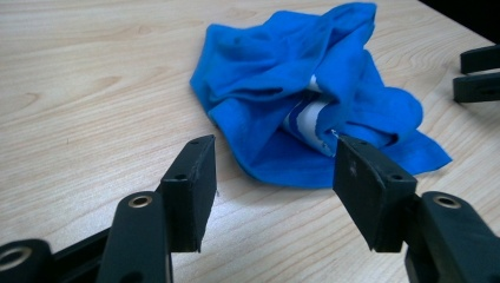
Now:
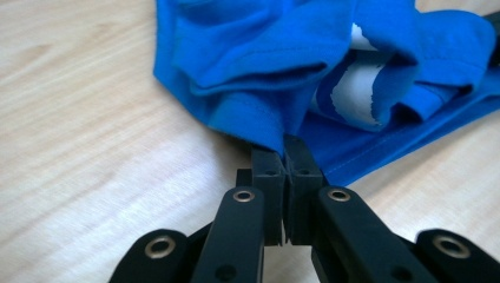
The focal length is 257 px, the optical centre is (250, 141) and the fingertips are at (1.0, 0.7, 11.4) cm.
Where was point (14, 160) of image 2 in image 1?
[88, 158]
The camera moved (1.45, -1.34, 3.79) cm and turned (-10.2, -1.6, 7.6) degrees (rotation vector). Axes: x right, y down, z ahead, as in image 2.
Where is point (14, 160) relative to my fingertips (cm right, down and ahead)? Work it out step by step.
Match in image 1: (88, 158)
Lens distortion: small
With the camera's turn undone = (88, 158) rotated by (10.2, 1.6, -7.6) degrees = (99, 133)
Shift in x = 99 - 14 = 85 px
Pixels from centre = 99 - 250 = -151 px
Depth = (focal length * move right - pixels from centre * move ahead) / shift = (257 * 1.45 - (-151) * 3.79) / 85 = (372.65 - (-572.29)) / 85 = 944.94 / 85 = 11.1 cm
Right of the camera = (x - centre x) * depth / focal length = (14 - 250) * 11.1 / 257 = -10.2 cm
Down from the camera = (y - centre y) * depth / focal length = (160 - 141) * 11.1 / 257 = 0.8 cm
Offset = (right, down, depth) - fingertips = (-10.2, 0.8, 11.1) - (1.0, 0.7, 11.4) = (-11.2, 0.1, -0.3) cm
Would the fingertips close on that exact spot? no
